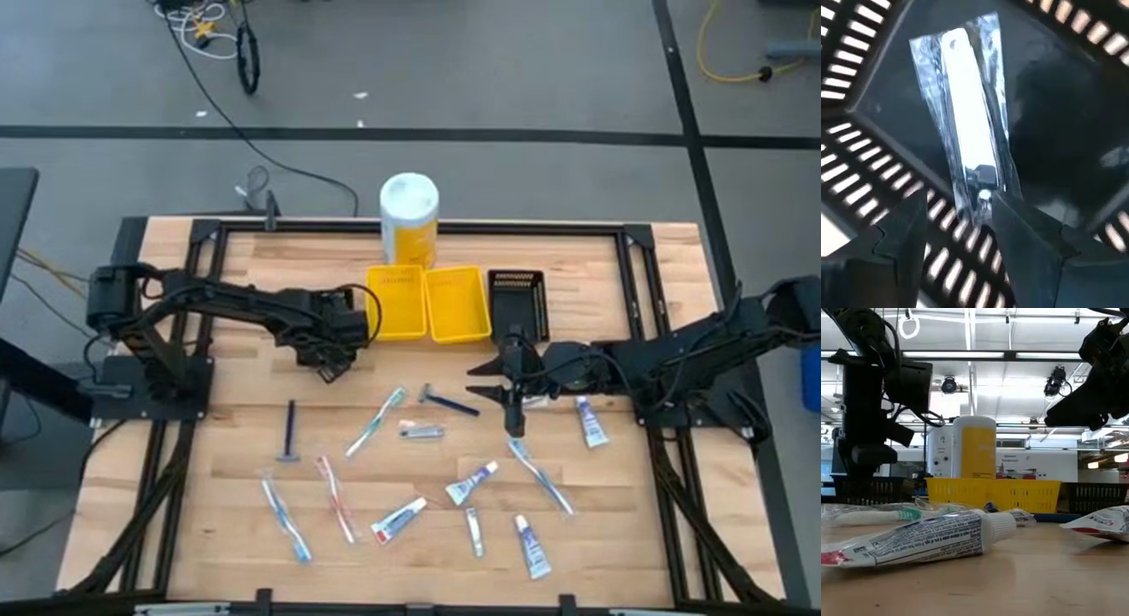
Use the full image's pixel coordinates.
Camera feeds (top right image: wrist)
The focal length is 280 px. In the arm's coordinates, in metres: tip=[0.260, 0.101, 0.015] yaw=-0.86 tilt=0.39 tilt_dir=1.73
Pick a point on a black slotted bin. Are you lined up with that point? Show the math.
Black slotted bin: at (831, 129)
Where the gripper would land: (969, 195)
Offset right in the image: about -0.065 m
Offset up in the image: about 0.029 m
Image right, in the arm's axes = (cos(yaw), sin(yaw)) = (cos(-0.86), sin(-0.86)) = (0.652, -0.758)
Image up, in the arm's axes = (-sin(yaw), cos(yaw)) = (0.758, 0.652)
Move = offset right * image right + offset up * image up = -0.065 * (0.652, -0.758) + 0.029 * (0.758, 0.652) = (-0.020, 0.068) m
New position = tip + move = (0.260, 0.101) + (-0.020, 0.068) = (0.240, 0.169) m
Distance to move = sqrt((-0.020)^2 + 0.068^2) = 0.071 m
Lined up (within 0.02 m)? 0.071 >= 0.02, so no
